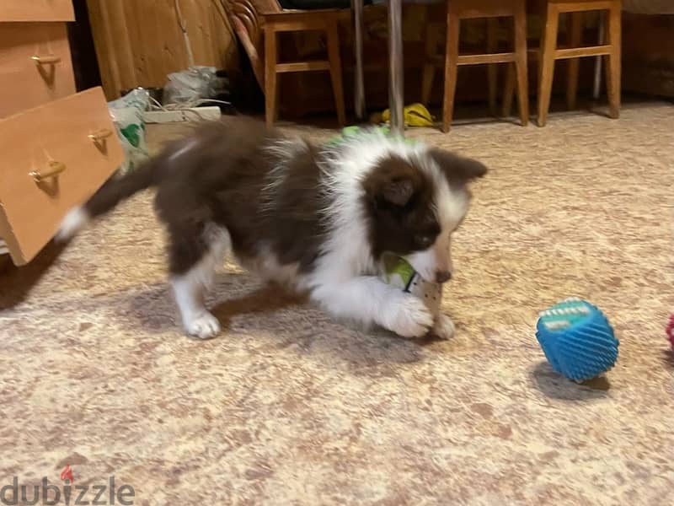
Q: From the camera, how far is the yellow object on floor in metres?
A: 2.82
Q: Which is nearer in depth, the surface at x=115, y=0 or the white plastic bag at pixel x=131, y=126?
A: white plastic bag at pixel x=131, y=126
Q: How far is the surface at x=22, y=241 beyond the surface at x=591, y=376 as seen from the camera in metres?
A: 0.22
Q: Can you tell how far the surface at x=160, y=395 is from the camera in metres?
A: 1.38
Q: Measure how far the surface at x=591, y=376 and the yellow object on floor at pixel x=412, y=115 are from each other. Give it in metres.
A: 1.59
Q: Estimate the distance that separates the white plastic bag at pixel x=131, y=126 and the surface at x=115, y=0. Give it in metres.
A: 1.20
